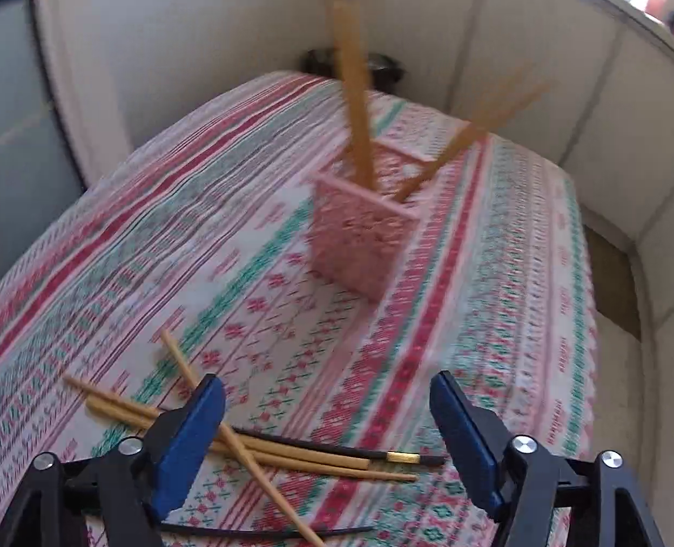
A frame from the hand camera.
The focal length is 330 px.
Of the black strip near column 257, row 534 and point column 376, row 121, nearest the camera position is the black strip near column 257, row 534.
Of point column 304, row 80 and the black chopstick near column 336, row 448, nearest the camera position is the black chopstick near column 336, row 448.
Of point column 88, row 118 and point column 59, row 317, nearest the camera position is point column 59, row 317.
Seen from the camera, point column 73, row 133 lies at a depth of 26.8 centimeters.
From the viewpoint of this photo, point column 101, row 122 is 30.2 centimeters away.
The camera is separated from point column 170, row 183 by 34.5 centimeters.
